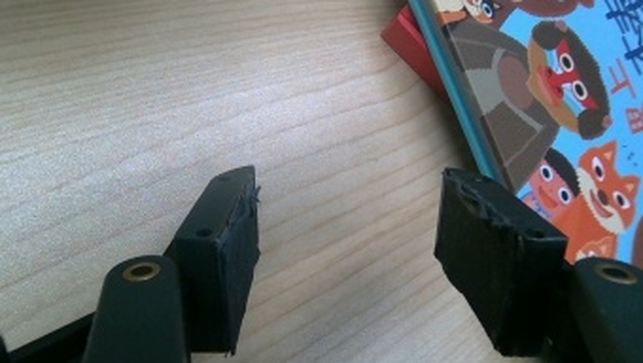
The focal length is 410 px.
<question>the spot at pixel (606, 269) further from lens than the spot at pixel (193, 125)
Return a boolean.</question>
<answer>false</answer>
<question>Give the depth of the spot at pixel (430, 161) relative to the camera.</question>
<answer>Estimated at 14.0 centimetres.</answer>
<question>Say the depth of the spot at pixel (399, 87).</question>
<answer>It's roughly 14.2 centimetres from the lens.</answer>
<question>please estimate depth for the spot at pixel (451, 48)</question>
<answer>Looks like 12.8 centimetres.</answer>
<question>How far away from the viewer does the spot at pixel (375, 195) sit?</question>
<answer>About 12.7 centimetres.</answer>
<question>Distance of the spot at pixel (392, 301) from the lens?</question>
<answer>It's 12.1 centimetres away.</answer>
<question>Could you tell me how far apart the spot at pixel (399, 87) and the spot at pixel (606, 269) really are?</question>
<answer>About 8.9 centimetres.</answer>
